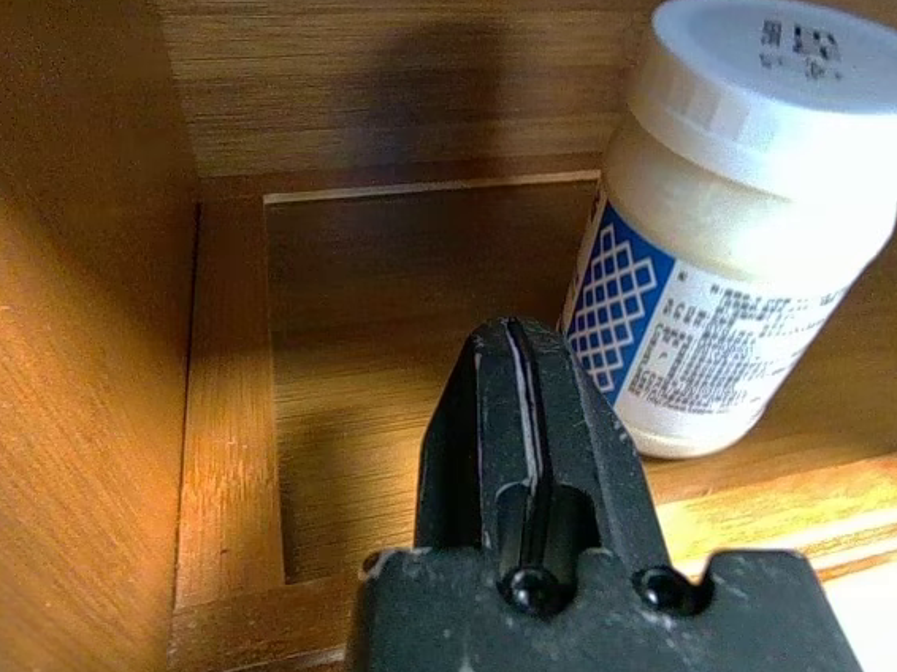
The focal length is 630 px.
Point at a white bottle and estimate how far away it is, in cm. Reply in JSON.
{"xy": [785, 119], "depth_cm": 10.4}
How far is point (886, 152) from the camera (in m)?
0.10
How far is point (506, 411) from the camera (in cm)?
7.9
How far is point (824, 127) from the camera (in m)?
0.10
